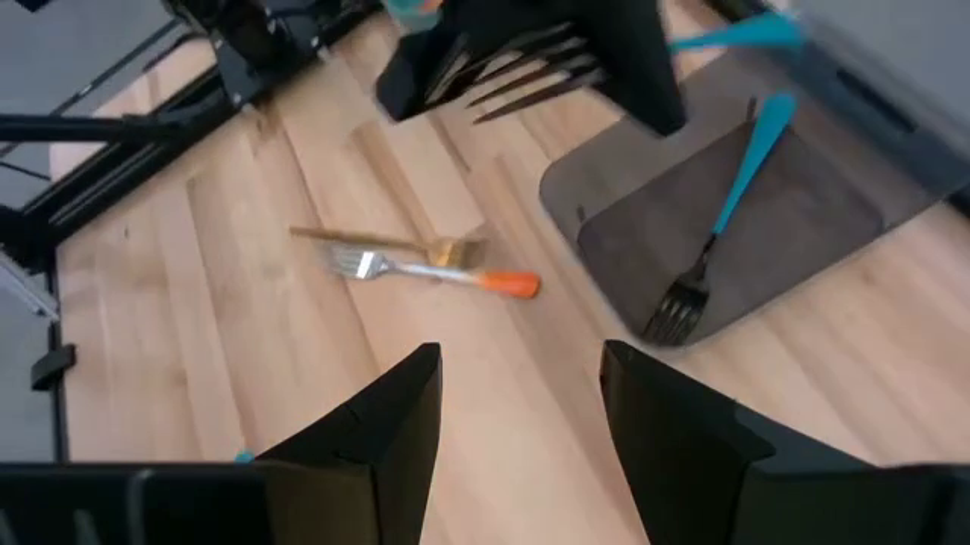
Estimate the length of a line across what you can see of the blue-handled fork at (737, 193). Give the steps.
True size ≈ 19.2 cm
Edges: (662, 345), (787, 94)
Size in the image = √((787 - 662)² + (345 - 94)²) = 280 px
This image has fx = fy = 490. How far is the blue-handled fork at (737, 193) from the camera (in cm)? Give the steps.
Distance = focal length · true size / size in the image = 490 · 19.2 / 280 = 33.6 cm
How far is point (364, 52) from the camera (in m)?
0.527
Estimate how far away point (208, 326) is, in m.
0.472
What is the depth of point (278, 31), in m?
0.528
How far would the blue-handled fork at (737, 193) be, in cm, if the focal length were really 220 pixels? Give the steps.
Distance = focal length · true size / size in the image = 220 · 19.2 / 280 = 15.1 cm
